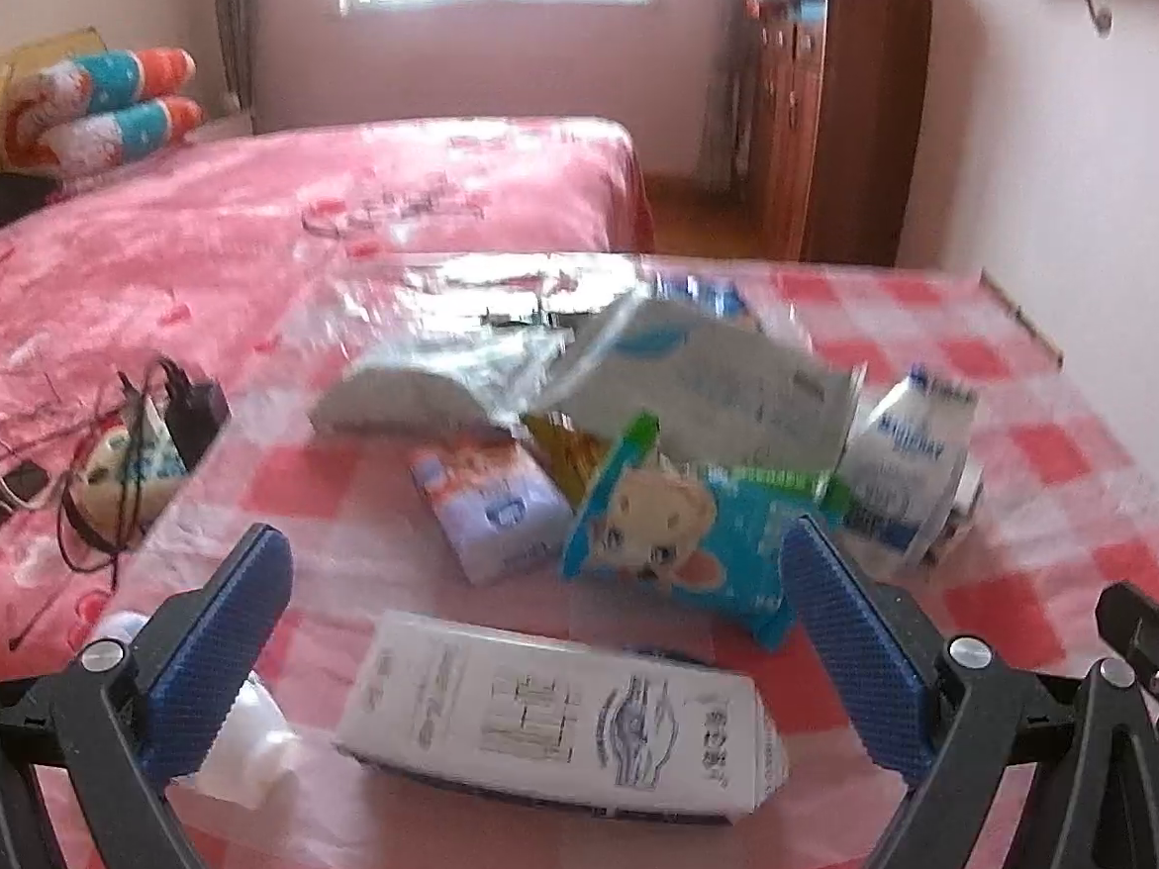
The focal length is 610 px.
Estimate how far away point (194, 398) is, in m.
0.38
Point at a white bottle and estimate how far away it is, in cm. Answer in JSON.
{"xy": [244, 739], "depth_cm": 15.7}
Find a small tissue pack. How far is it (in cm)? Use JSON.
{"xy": [488, 511], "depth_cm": 24.9}
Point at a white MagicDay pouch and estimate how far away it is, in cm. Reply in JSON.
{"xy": [906, 476], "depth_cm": 22.1}
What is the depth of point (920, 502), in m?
0.21
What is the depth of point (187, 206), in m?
1.13
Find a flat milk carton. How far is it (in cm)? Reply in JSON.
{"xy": [553, 729], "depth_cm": 16.2}
